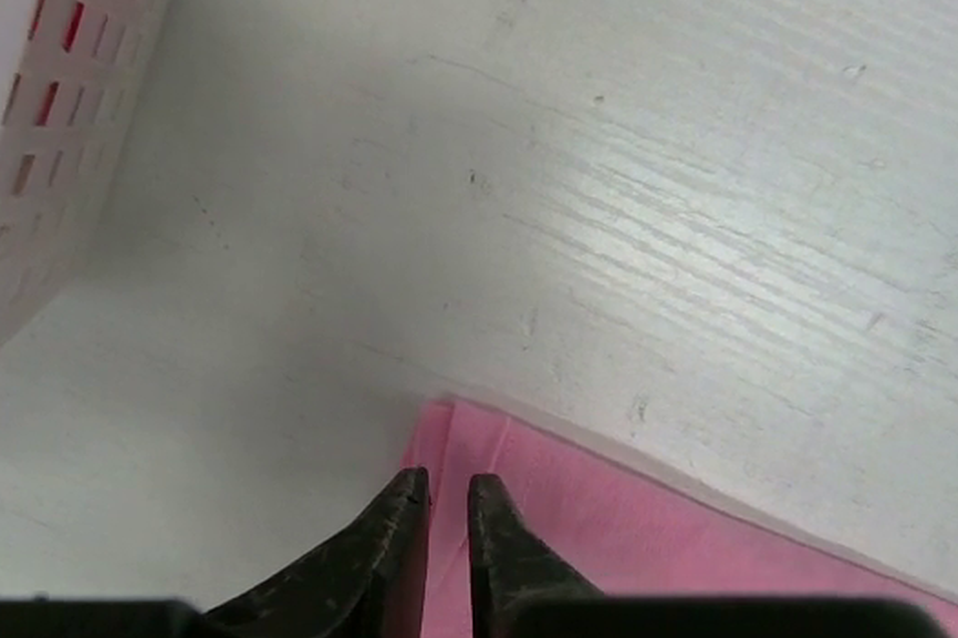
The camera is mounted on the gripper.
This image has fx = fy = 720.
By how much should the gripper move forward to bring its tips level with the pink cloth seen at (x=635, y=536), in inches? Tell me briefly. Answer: About 0.2 inches along the axis.
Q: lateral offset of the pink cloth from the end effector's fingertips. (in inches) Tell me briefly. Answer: 1.8 inches to the right.
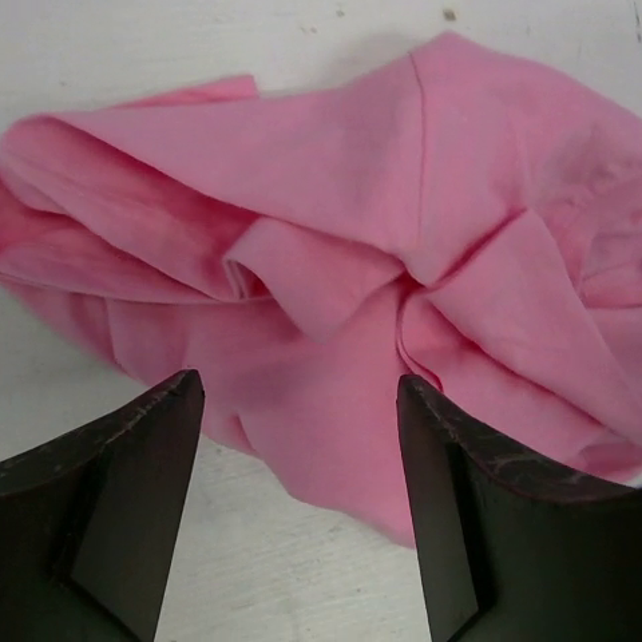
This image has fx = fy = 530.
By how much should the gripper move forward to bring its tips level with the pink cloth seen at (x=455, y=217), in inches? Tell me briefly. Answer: About 3.2 inches along the axis.
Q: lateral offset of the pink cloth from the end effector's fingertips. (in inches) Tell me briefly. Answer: 2.3 inches to the right.
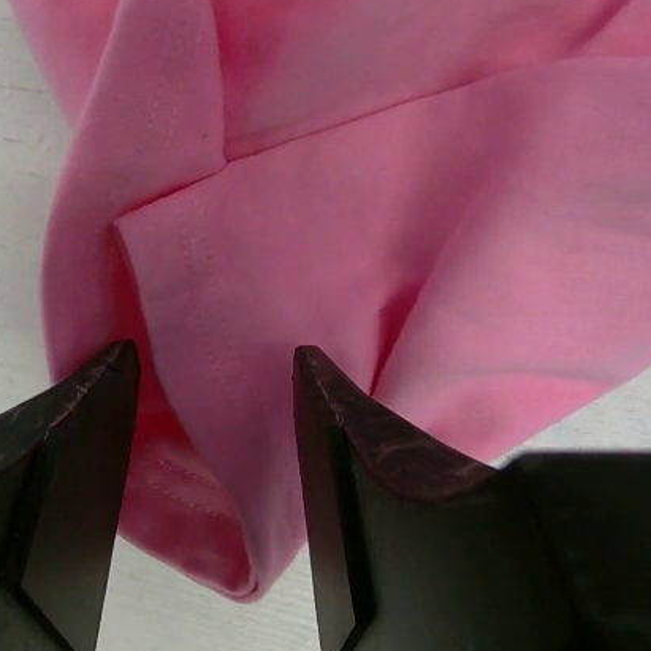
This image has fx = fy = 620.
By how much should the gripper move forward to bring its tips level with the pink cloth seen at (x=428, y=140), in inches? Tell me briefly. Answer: About 1.5 inches along the axis.
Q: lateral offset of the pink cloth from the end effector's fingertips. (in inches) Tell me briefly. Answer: 2.0 inches to the right.
